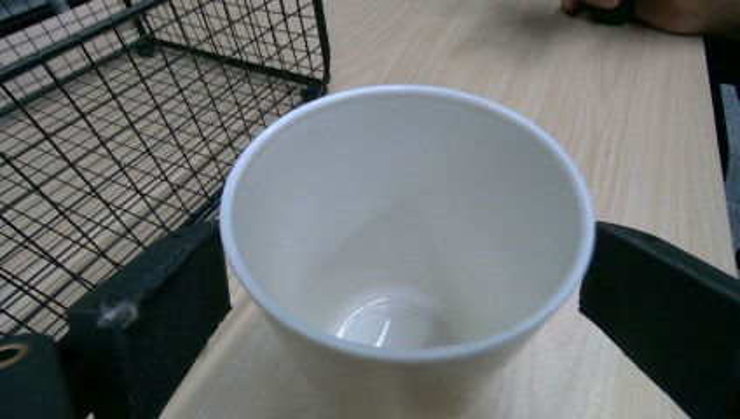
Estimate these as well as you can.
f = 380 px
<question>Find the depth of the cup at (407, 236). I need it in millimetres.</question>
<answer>138 mm.</answer>
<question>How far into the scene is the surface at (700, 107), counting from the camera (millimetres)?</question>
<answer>257 mm.</answer>
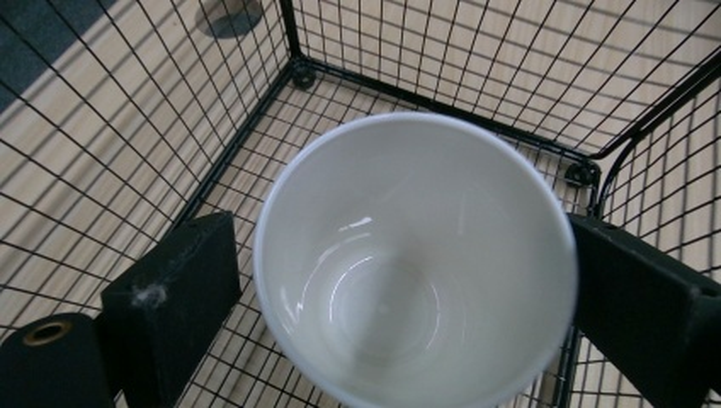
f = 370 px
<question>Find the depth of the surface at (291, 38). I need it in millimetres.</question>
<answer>232 mm.</answer>
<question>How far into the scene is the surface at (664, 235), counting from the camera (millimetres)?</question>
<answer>205 mm.</answer>
